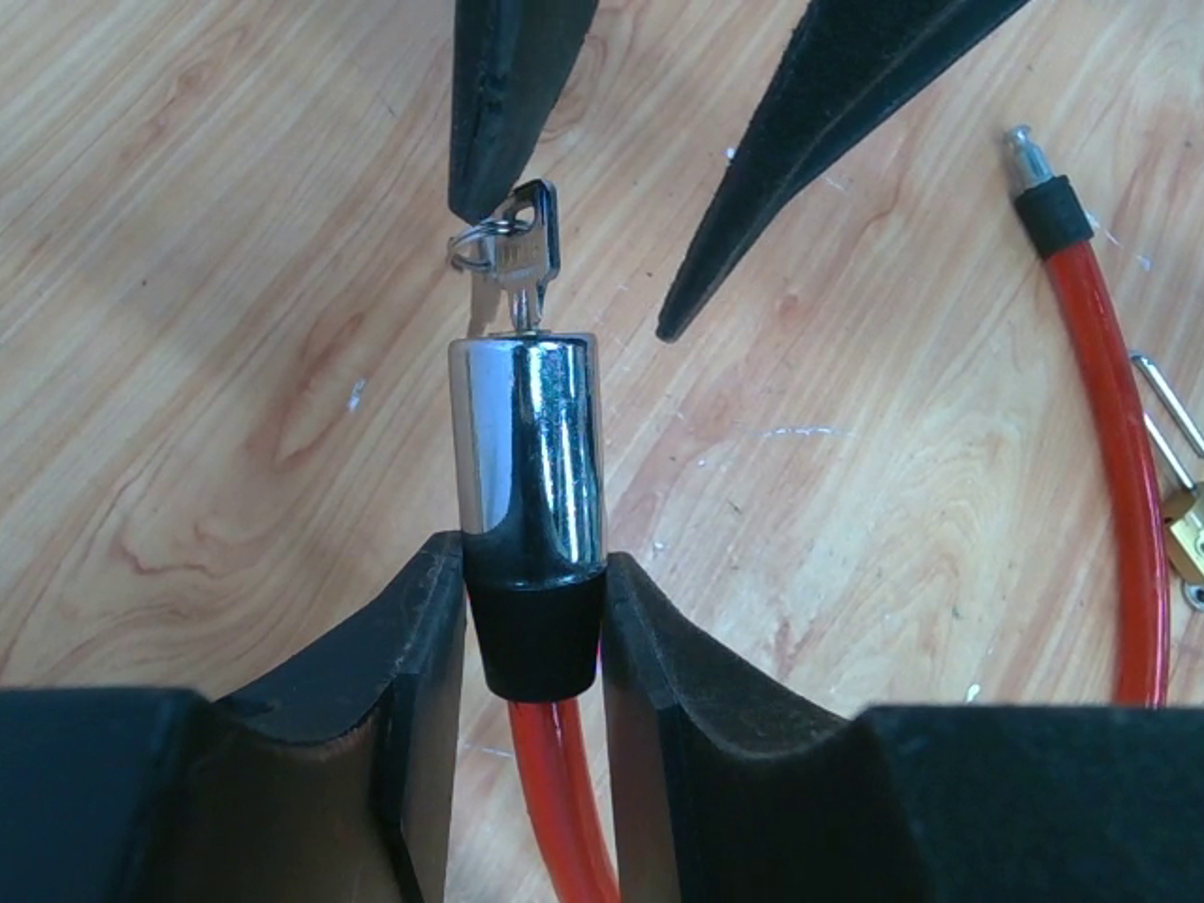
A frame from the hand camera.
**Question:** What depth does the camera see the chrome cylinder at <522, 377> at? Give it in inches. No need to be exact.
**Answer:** 5 in.

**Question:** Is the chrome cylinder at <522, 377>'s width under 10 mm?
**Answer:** No.

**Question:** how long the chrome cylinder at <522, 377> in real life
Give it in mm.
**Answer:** 40 mm.

